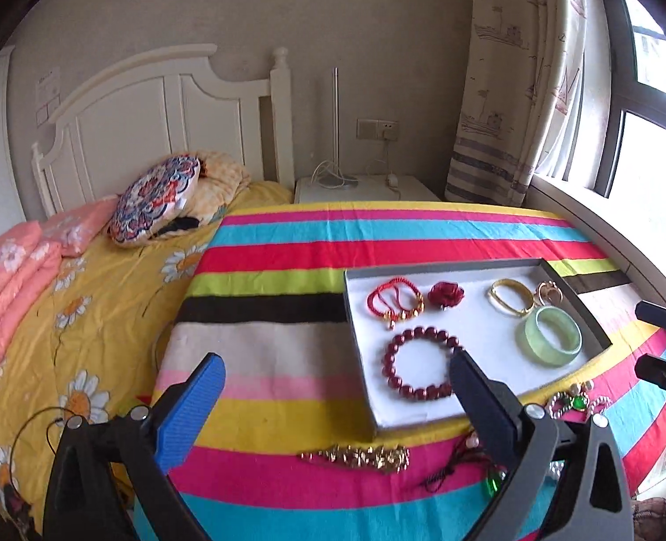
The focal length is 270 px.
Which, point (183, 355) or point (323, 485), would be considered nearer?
point (323, 485)

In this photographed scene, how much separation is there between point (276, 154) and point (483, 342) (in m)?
0.994

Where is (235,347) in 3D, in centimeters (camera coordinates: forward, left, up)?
(23.8, 9.2, -7.2)

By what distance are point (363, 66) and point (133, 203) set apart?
956mm

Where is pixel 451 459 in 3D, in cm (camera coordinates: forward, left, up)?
(14.9, -8.6, -13.7)

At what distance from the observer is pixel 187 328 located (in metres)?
0.256

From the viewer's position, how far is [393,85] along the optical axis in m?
0.888

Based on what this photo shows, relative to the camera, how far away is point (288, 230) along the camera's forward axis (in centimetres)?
41.8

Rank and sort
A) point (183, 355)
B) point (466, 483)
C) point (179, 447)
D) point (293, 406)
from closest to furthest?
1. point (179, 447)
2. point (466, 483)
3. point (293, 406)
4. point (183, 355)

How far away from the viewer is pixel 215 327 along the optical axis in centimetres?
25.8

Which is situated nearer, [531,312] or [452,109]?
[531,312]

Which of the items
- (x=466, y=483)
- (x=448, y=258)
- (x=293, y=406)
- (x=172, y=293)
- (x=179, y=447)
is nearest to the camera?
(x=179, y=447)

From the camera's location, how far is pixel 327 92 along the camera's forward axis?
0.898 meters

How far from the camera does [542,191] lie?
1.945 feet

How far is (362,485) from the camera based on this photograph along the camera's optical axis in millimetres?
141

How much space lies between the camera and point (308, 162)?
1059 millimetres

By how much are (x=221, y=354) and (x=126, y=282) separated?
553 mm

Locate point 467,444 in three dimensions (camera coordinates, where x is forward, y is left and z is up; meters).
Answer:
(0.154, -0.100, -0.128)

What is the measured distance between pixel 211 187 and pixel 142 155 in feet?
1.615

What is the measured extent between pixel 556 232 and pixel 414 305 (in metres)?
0.450

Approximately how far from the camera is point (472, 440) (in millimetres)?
154

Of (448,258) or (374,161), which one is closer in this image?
(448,258)

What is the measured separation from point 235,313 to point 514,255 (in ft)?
1.332
